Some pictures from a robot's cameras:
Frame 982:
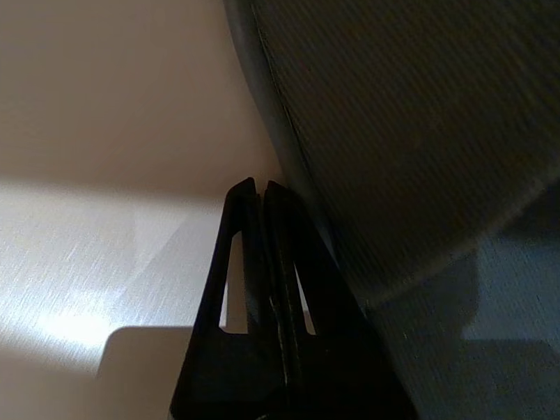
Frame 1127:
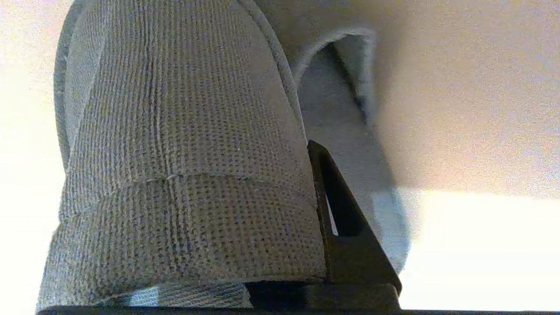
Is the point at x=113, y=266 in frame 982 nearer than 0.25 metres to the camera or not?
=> Yes
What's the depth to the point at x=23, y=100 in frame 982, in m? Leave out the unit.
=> 0.135
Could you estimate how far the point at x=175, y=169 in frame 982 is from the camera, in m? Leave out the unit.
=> 0.142
